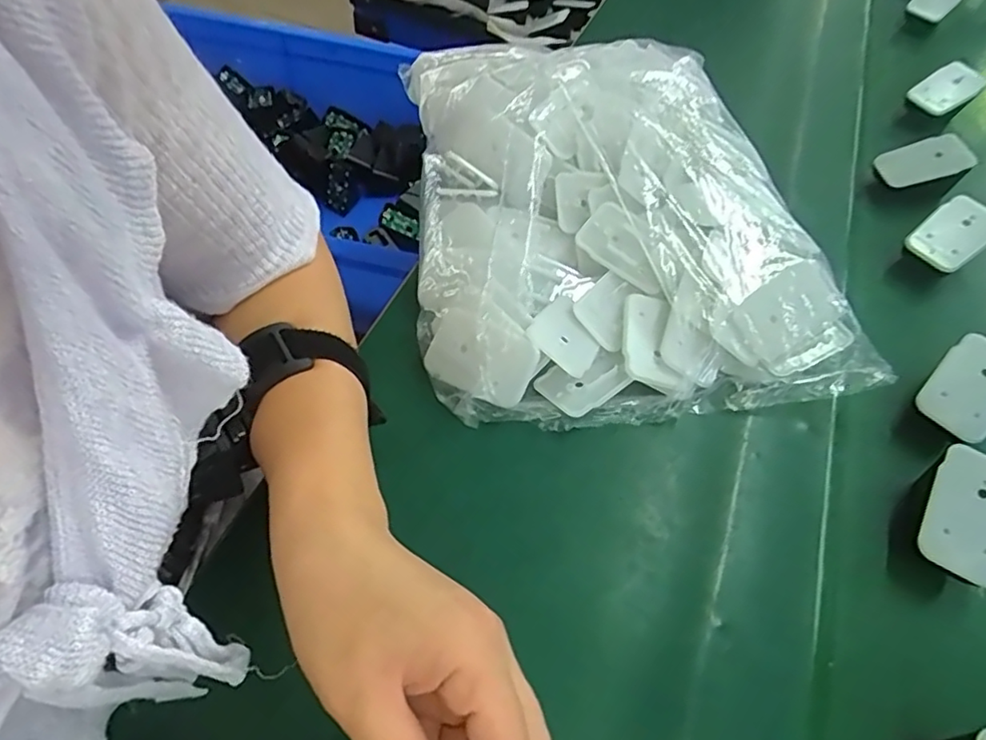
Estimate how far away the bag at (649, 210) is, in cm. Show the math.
Edges: (423, 366), (889, 366)
Physical span ~ 33.8 cm
Apparent span = 889 - 423 = 466 px
Focal length ~ 600 px
Depth = focal length * physical span / apparent span = 600 * 33.8 / 466 = 43.5 cm
